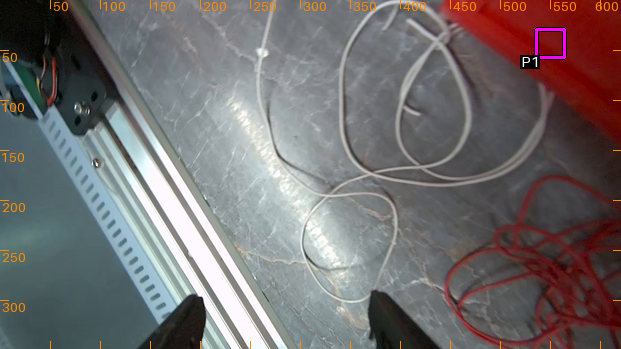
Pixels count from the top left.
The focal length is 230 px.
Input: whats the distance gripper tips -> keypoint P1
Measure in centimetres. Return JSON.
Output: {"result_cm": 15.1}
